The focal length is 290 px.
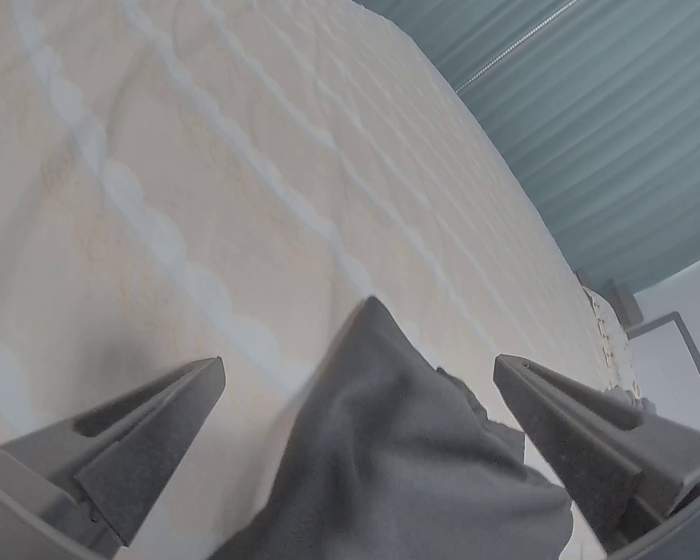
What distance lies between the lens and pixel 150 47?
0.397 feet

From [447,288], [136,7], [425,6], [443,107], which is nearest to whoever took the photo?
[136,7]

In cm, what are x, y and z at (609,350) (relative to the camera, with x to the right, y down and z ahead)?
(110.5, 36.1, 101.9)

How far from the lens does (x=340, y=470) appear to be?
0.105 meters

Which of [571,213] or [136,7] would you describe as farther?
[571,213]

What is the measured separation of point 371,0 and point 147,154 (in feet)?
5.408

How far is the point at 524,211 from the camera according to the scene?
0.806 meters

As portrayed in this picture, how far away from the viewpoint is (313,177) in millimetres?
187

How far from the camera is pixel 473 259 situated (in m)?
0.325

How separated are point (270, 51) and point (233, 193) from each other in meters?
0.173

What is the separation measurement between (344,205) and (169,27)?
18.0 centimetres

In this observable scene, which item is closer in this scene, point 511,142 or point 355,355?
point 355,355

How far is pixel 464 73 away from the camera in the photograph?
114.5 cm

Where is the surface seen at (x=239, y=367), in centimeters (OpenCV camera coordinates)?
(-4.4, 3.6, 11.6)

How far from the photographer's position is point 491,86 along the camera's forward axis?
1.137m

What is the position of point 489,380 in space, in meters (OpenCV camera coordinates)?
(0.124, 0.096, 0.253)

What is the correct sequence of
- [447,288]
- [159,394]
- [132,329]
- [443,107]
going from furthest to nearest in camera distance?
[443,107] → [447,288] → [132,329] → [159,394]

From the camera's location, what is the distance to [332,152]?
0.214m

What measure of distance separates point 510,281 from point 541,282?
0.780ft

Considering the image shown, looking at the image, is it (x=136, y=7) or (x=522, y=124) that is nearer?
(x=136, y=7)

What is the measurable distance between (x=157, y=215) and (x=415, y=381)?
144 mm

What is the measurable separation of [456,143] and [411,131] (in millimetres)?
224

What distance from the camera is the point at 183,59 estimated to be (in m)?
0.139
